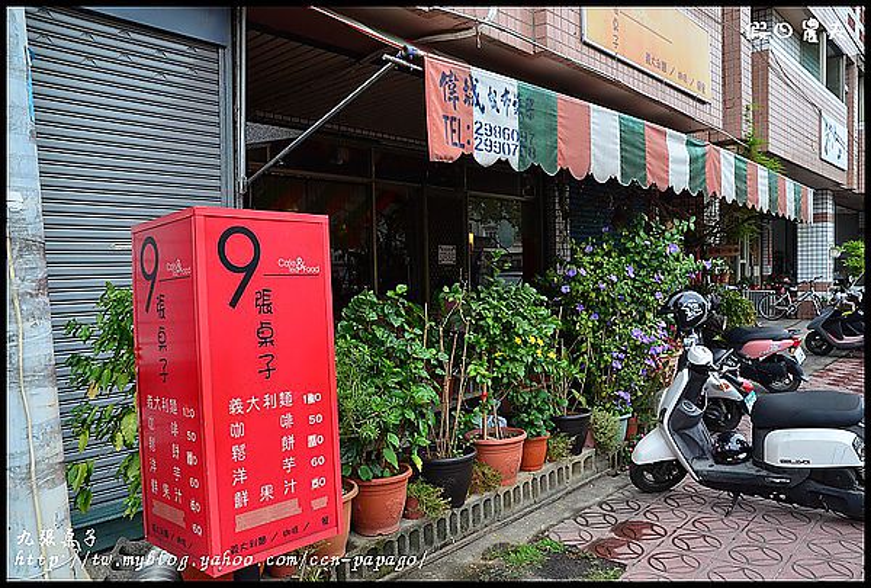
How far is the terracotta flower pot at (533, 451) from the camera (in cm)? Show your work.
Opposite edges: (537, 435), (532, 472)
True span ≈ 27.9 cm
Apparent span = √((537 - 532)² + (472 - 435)²) = 37 px
Focal length ≈ 690 px
Distance from the camera = focal length · true span / apparent span = 690 · 27.9 / 37 = 520.3 cm
